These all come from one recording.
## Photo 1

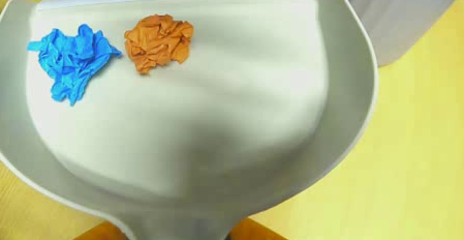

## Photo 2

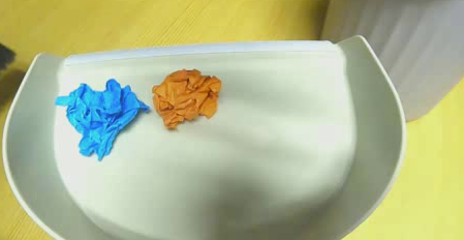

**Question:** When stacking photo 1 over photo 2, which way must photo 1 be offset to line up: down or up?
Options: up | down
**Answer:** down

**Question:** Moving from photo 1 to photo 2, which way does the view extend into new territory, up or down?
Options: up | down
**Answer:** up

